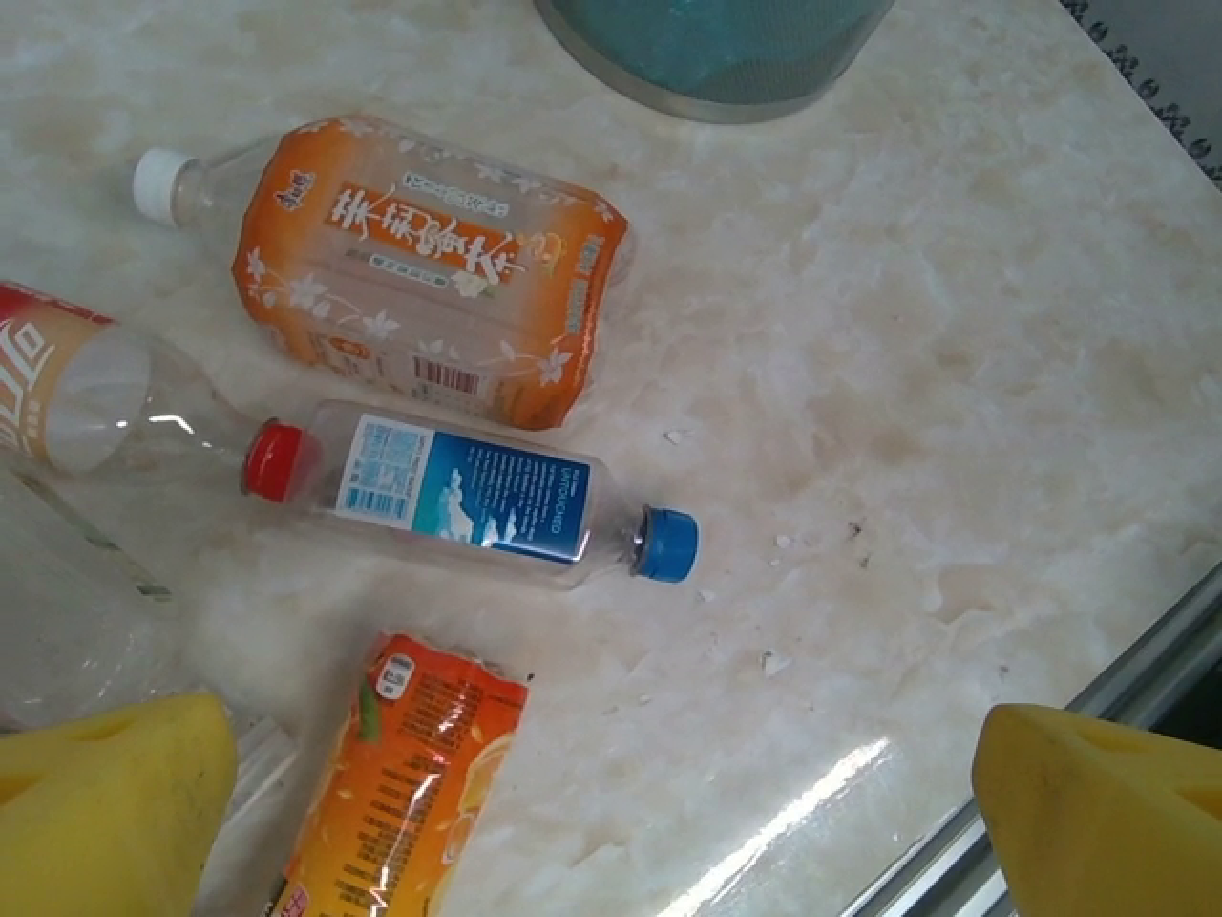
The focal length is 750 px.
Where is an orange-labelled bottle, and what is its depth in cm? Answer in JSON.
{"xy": [430, 268], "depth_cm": 28.5}
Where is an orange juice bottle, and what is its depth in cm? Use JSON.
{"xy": [403, 784], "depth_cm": 24.7}
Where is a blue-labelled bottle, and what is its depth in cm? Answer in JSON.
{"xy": [468, 497], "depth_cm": 28.2}
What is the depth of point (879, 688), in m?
0.354
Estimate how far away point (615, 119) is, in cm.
42.0
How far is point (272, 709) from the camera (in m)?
0.301
